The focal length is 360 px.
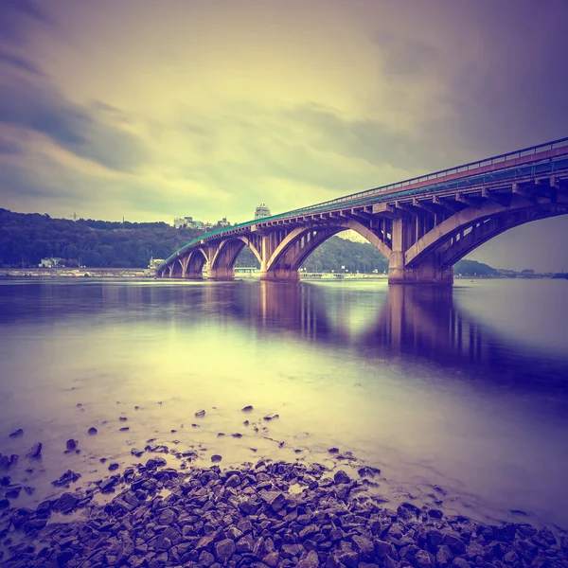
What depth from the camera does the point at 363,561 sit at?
3180 millimetres

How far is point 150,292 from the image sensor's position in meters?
47.4

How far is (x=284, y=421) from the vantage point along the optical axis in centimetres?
629

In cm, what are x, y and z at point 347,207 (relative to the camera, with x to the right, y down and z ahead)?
(819, -977, 4666)

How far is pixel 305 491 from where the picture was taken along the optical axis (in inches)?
164

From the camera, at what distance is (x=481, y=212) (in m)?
33.3

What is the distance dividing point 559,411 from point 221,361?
8.01m

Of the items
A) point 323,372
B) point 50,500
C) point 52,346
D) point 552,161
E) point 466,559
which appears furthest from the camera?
point 552,161

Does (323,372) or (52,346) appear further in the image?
(52,346)

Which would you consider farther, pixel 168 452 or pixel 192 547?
pixel 168 452

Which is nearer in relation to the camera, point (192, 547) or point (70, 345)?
point (192, 547)

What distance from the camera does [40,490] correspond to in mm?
4219

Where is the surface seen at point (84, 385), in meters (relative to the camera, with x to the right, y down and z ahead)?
(-4.66, 2.38, 8.52)

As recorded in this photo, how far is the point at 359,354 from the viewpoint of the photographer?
11.6 meters

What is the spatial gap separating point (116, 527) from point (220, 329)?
13407 millimetres

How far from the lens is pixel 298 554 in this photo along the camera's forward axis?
3.26 m

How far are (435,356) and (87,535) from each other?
1015cm

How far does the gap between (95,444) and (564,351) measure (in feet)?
47.2

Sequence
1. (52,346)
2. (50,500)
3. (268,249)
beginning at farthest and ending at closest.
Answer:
(268,249), (52,346), (50,500)

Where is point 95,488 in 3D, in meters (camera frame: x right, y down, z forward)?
(-2.21, 2.39, 4.26)

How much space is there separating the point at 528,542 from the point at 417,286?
4499cm

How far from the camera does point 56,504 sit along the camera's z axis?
392cm

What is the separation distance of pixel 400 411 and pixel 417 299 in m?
26.9
